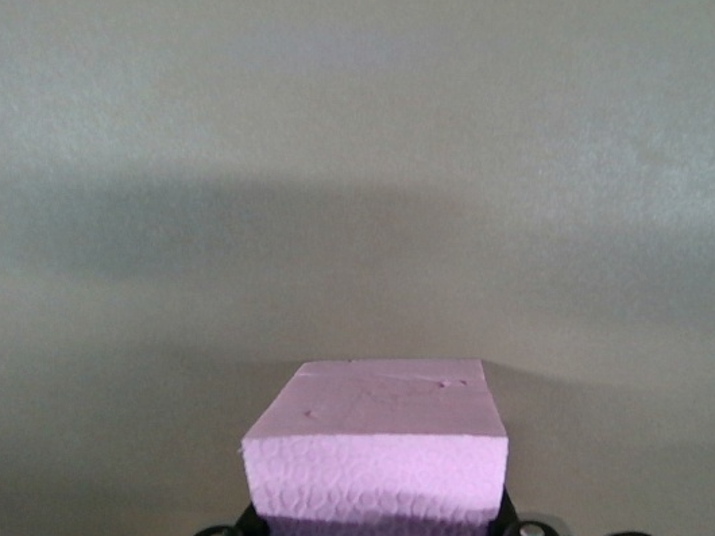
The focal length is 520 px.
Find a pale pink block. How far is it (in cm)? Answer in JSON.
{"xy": [362, 440], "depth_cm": 11.5}
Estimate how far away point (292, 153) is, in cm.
16.4
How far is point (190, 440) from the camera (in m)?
0.181
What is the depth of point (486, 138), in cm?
16.1
